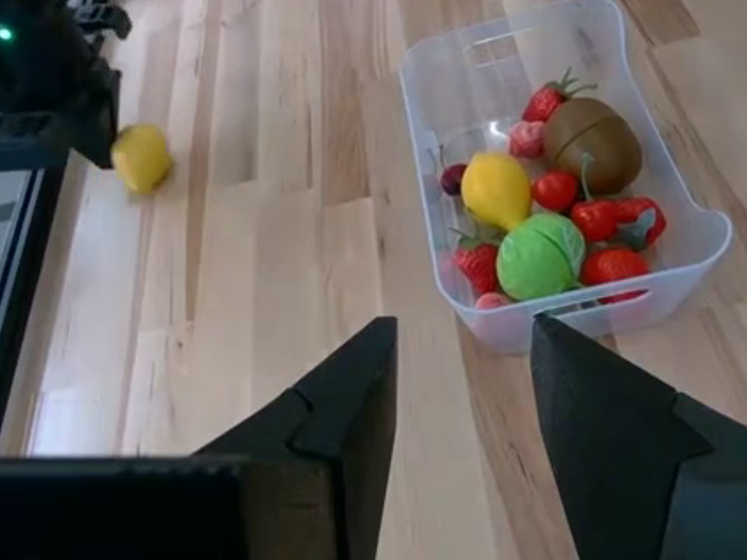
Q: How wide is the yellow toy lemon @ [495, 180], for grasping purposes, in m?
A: Roughly 0.04 meters.
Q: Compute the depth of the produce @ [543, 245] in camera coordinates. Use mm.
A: Roughly 303 millimeters.
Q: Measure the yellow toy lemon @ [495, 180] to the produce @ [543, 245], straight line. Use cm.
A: Roughly 6 centimeters.
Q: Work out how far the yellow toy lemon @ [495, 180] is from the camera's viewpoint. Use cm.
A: Roughly 34 centimeters.
